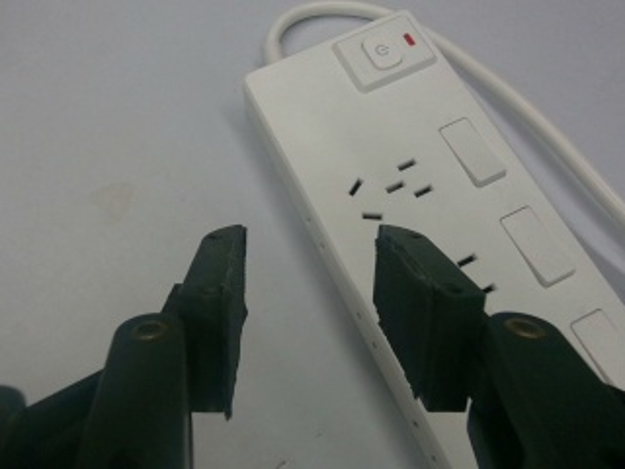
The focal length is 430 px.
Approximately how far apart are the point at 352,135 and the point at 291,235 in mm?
50

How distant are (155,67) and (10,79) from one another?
0.256ft

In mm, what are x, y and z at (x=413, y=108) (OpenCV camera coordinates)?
(42, -53, 183)

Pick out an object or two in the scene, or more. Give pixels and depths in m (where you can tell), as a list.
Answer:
- bare desk (36, 137): 0.200 m
- white cord (555, 139)
- power switch (385, 51): 0.188 m
- white power strip (463, 196): 0.172 m

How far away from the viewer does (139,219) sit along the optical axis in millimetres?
190

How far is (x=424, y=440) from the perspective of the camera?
156mm

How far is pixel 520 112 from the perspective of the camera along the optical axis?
0.630 ft

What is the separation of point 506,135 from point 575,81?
0.048 meters

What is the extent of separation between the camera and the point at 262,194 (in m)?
0.196

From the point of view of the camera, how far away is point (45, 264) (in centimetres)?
18.2

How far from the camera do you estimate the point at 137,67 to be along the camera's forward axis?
214 mm

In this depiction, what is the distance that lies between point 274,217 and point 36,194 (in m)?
0.116

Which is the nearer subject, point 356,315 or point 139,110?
point 356,315

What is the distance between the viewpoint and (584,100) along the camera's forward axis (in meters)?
0.216

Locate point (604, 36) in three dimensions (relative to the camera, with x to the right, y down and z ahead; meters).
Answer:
(0.146, -0.100, 0.227)

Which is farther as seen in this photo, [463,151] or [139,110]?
[139,110]

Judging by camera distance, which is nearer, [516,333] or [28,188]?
[516,333]

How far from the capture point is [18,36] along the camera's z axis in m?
0.218
